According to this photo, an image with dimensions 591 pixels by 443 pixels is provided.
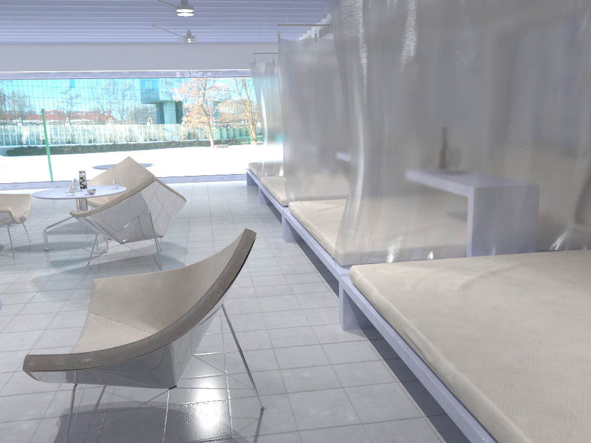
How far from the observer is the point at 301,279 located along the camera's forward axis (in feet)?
13.1

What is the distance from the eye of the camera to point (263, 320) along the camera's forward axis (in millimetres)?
3200

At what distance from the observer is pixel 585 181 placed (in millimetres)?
3166

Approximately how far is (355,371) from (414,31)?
1.73 m

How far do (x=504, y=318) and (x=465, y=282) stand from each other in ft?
1.28

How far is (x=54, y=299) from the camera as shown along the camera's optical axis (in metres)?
3.64

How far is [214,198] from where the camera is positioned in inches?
317

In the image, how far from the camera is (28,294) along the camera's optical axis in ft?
12.4

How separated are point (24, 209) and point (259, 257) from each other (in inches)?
96.4

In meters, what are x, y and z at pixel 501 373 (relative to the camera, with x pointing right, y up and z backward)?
(0.62, -0.46, -1.64)

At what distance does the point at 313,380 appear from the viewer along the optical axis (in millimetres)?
2462

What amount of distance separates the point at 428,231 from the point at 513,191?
1.80 feet

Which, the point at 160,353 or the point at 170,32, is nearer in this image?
the point at 160,353

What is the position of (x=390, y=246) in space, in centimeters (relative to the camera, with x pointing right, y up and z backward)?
(53, -14, -303)

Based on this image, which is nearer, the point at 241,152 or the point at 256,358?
the point at 256,358

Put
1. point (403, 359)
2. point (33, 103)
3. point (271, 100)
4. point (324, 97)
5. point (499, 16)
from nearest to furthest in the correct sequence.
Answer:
point (403, 359) → point (499, 16) → point (324, 97) → point (271, 100) → point (33, 103)

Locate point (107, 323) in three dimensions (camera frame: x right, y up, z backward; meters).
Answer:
(-0.80, -0.44, -2.31)

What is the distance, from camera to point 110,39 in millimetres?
8888

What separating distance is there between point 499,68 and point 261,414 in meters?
2.19

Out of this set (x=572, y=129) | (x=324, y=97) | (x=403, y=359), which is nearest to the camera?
(x=403, y=359)

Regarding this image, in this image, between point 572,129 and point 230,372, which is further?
point 572,129

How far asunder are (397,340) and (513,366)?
0.53m

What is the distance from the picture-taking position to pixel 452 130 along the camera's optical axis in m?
2.98
